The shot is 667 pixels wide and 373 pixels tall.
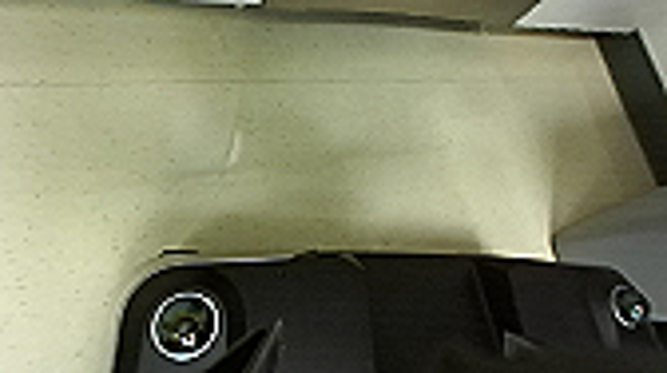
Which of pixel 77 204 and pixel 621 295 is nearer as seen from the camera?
pixel 621 295

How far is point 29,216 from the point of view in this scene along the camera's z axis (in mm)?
563

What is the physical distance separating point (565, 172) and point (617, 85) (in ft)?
1.383

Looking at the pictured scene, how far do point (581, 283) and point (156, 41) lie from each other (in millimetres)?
814

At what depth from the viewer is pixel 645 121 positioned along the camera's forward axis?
1.089 m

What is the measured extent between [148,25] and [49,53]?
17.3 centimetres

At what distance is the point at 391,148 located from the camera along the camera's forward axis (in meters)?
0.802

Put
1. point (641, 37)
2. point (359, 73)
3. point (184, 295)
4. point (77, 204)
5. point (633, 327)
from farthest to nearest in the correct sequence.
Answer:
1. point (641, 37)
2. point (359, 73)
3. point (77, 204)
4. point (633, 327)
5. point (184, 295)

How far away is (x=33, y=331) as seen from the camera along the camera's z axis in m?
0.523

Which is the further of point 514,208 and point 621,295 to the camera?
point 514,208

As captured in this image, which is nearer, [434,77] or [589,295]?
[589,295]

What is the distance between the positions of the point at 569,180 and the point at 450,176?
38.4 centimetres

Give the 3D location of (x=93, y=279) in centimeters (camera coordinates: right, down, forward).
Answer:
(-37.5, 14.5, 56.3)

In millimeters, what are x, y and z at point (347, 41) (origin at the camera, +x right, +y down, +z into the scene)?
(33, -337, 834)

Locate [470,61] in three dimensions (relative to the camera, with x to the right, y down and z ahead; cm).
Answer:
(36.3, -33.2, 95.3)

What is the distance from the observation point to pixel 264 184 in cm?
68.9

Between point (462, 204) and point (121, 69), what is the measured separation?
2.460 feet

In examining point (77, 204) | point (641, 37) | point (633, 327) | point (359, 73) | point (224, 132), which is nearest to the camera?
point (633, 327)

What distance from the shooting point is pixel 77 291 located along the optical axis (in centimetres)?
55.2

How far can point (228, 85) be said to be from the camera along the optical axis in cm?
71.6

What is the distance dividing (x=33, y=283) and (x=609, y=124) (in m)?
1.421

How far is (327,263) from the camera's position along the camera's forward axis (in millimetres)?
379

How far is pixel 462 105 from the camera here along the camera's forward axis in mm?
905
